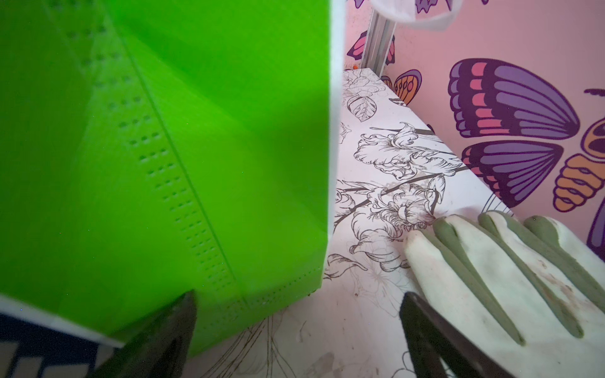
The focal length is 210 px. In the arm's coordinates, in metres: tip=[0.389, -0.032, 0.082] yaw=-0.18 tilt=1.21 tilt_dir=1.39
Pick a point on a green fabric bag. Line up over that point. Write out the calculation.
Green fabric bag: at (164, 131)
Going straight down, the gripper lands at: (298, 339)
Offset right in the image ≈ -0.034 m
Offset up in the image ≈ 0.018 m
Image right, in the arm's axes = (cos(yaw), sin(yaw)) = (cos(-0.18), sin(-0.18)) = (0.984, -0.179)
Image up, in the arm's axes = (-sin(yaw), cos(yaw)) = (0.179, 0.984)
Move = offset right * image right + offset up * image up = -0.034 * (0.984, -0.179) + 0.018 * (0.179, 0.984) = (-0.030, 0.024) m
New position = tip + move = (0.389, -0.032) + (-0.030, 0.024) = (0.359, -0.008) m
Length of the move = sqrt((-0.030)^2 + 0.024^2) = 0.038 m
Lined up to begin with (within 0.02 m)? 0.038 >= 0.02, so no
